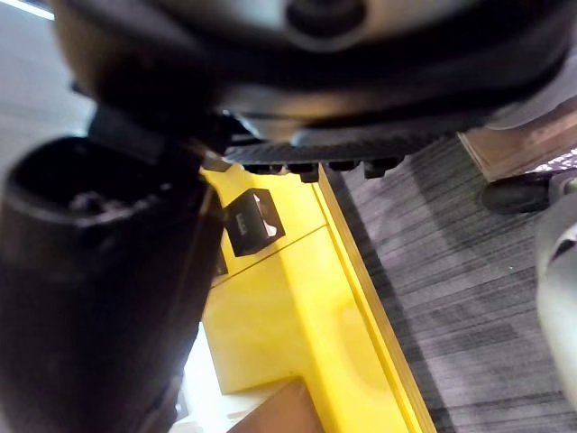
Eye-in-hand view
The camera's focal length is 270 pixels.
[request] Work out how far the point at (202, 41) is from the camera's viewpoint. Report lengths in metres.
[reply] Approx. 0.040 m
[request] ok so the point at (264, 155) and the point at (417, 306), which one is further away from the camera in this shot
[reply] The point at (417, 306)
[request] How far does the camera sit from the point at (431, 355)? Report lengths in metres.
[reply] Approx. 0.611 m
[request] From where this photo was taken, how far away is the point at (476, 403)? Report lengths in metres.
[reply] Approx. 0.563 m
[request] distance the point at (499, 287) and the point at (388, 390)
Report lengths in metres.
[reply] Approx. 0.297 m
[request] Along the viewing direction, how far away is the point at (388, 390)? Report lengths in metres.
[reply] Approx. 0.469 m
[request] Depth of the point at (499, 287) from the viewer? Report lengths in metres.
[reply] Approx. 0.536 m
